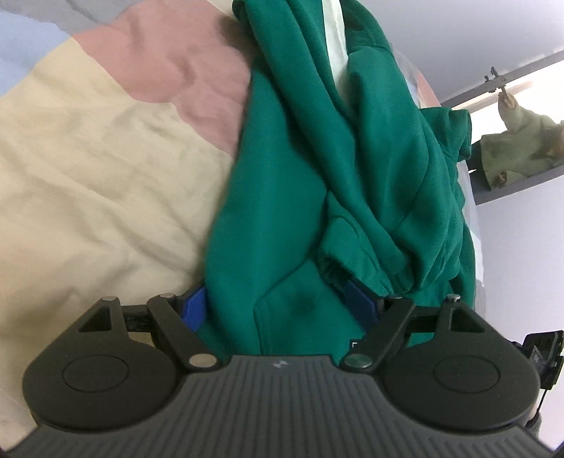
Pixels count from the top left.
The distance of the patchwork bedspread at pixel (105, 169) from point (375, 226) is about ten inches.
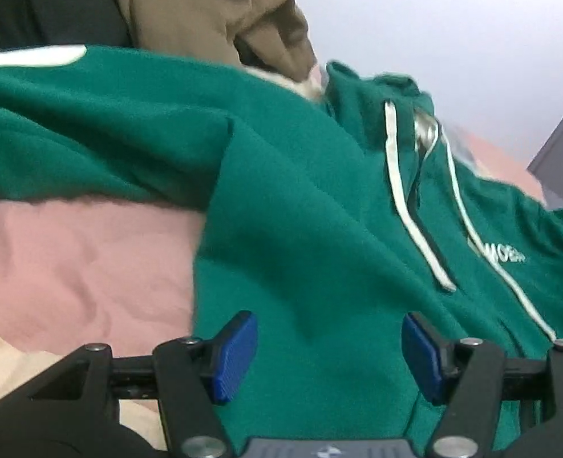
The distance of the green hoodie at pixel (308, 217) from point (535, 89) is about seventy-nine inches.
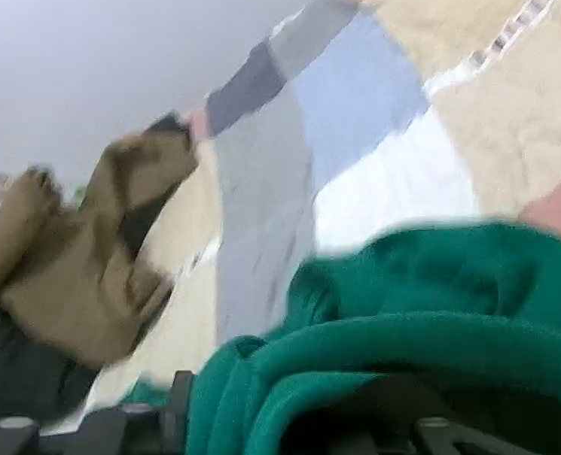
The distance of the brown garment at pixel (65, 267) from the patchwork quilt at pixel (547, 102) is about twenty-six inches.
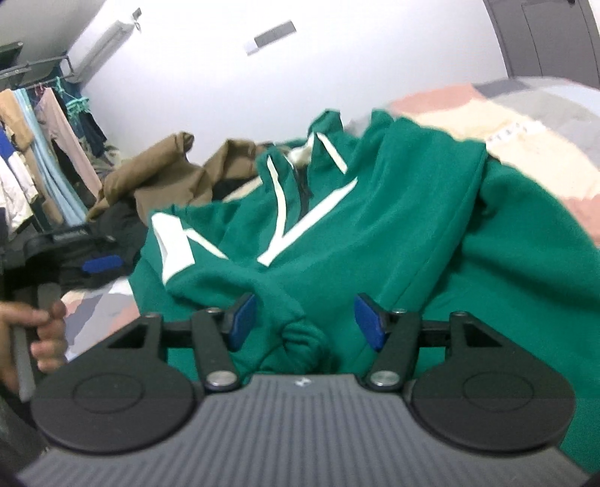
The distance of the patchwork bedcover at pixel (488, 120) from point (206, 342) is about twenty-four inches.
